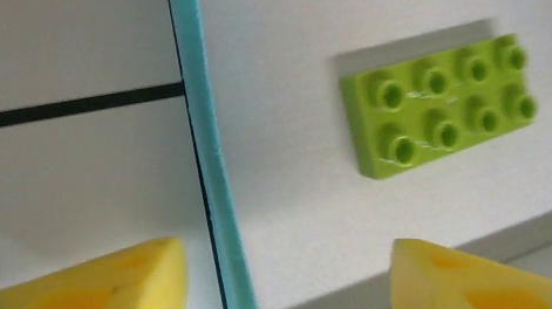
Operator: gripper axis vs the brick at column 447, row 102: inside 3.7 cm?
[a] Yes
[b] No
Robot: b
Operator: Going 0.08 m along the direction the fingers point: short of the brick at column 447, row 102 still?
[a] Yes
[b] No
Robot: b
